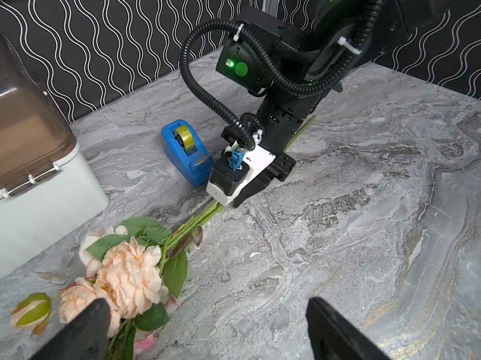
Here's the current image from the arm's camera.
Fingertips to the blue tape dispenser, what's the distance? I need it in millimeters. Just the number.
296
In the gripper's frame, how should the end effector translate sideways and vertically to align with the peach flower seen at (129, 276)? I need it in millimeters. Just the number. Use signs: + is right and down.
-78, 90
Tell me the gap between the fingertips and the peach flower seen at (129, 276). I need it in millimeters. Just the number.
148
